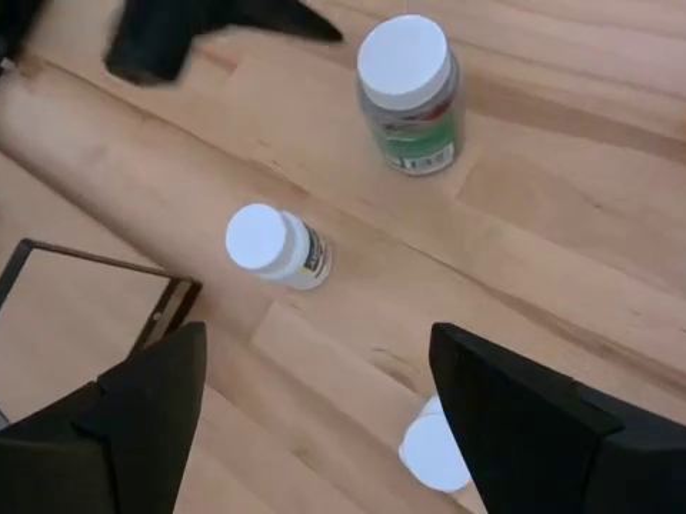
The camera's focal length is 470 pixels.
Query: Could you work out how far sideways the hand needs to shift to line up with the green label @ (418,143) (m)?
Result: 0.079 m right.
Query: please estimate depth for the white bottle @ (275,247)
(in m)
Result: 0.294 m.
Query: Which side would I find the cap @ (405,57) on relative to my fingers, left or right?
Result: Right.
Query: How far ahead along the tool axis is the cap @ (405,57) from the TCP (m)?
Result: 0.187 m.
Query: By how much, and which way, is the white bottle @ (275,247) off to the side of the gripper (m)?
Result: 0.013 m left.
Query: How far in the gripper's pointing direction does the green label @ (418,143) lie beyond the fingertips (m)?
Result: 0.213 m.
Query: For pointing straight at the cap @ (405,57), is the needed shift up or down in the camera frame?
Result: Up.
Query: Gripper-frame vertical error to the green label @ (418,143) (m)?
Result: 0.022 m up.
